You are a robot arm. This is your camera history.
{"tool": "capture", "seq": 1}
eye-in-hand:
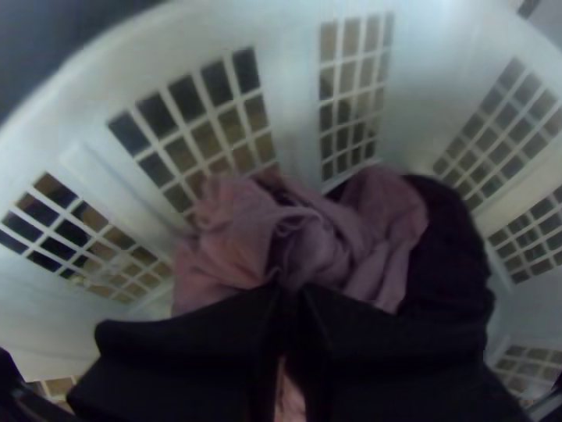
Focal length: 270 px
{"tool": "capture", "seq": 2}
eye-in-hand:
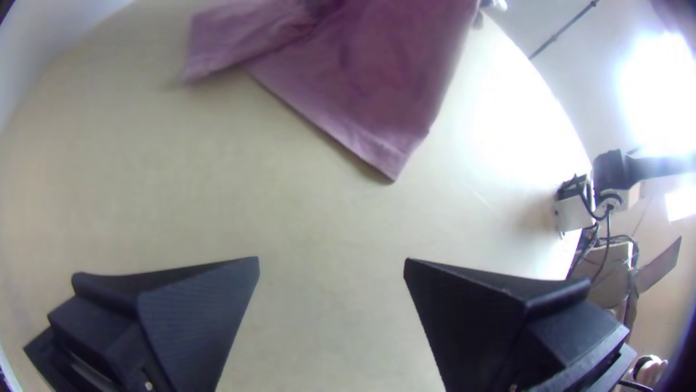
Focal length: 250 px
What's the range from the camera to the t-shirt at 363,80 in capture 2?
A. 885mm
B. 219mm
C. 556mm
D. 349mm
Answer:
B. 219mm
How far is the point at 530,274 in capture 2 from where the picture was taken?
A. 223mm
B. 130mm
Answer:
A. 223mm
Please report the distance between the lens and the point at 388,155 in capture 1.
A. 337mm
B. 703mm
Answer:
A. 337mm
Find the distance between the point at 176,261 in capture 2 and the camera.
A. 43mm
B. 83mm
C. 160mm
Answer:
C. 160mm
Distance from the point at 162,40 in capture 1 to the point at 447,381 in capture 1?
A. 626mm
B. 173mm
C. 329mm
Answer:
B. 173mm
